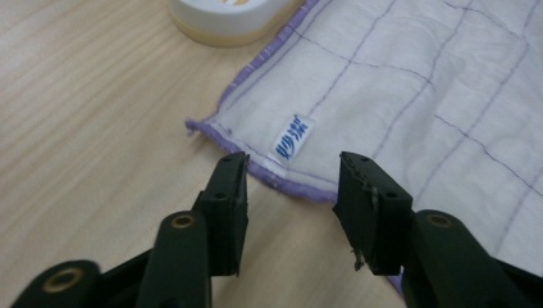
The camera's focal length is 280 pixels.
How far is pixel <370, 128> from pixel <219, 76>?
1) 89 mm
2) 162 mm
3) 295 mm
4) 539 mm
1
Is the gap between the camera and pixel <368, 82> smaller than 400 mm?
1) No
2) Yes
2
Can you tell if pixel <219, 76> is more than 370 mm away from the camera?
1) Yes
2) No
2
